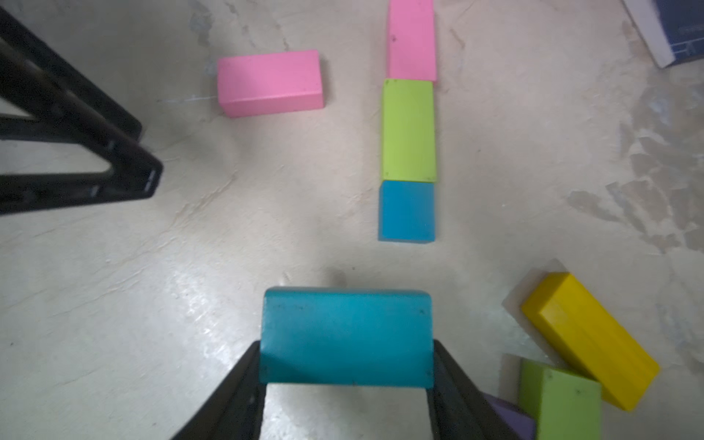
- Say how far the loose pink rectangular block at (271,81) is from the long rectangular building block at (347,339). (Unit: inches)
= 5.4
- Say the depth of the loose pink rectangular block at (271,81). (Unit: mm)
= 147
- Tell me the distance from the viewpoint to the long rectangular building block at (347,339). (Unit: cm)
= 8.8
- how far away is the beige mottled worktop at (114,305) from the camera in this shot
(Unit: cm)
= 13.3
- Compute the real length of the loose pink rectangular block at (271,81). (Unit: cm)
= 6.1
